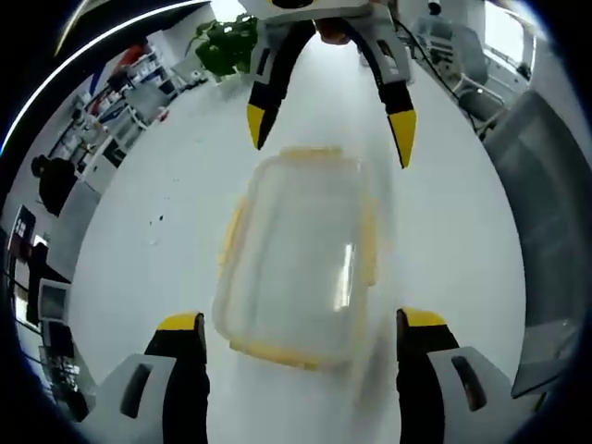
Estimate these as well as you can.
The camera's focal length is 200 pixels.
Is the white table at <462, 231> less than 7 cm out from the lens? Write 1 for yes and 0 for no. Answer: 0
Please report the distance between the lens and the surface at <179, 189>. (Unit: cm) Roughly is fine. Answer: 32
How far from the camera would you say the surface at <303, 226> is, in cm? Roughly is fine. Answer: 23
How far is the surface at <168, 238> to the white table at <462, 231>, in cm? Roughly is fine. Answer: 42
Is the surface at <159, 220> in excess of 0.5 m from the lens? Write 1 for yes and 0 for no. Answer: 0
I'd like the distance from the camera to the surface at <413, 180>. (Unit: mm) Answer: 226
